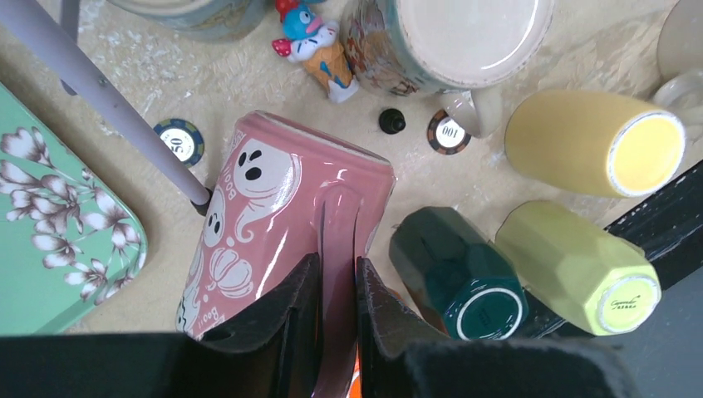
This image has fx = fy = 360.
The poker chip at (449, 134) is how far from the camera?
30.6 centimetres
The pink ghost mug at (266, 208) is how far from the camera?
14.9 centimetres
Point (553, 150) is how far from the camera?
26.4 centimetres
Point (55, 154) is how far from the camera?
26.8 centimetres
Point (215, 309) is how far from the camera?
14.7 centimetres
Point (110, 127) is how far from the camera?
27.1 centimetres
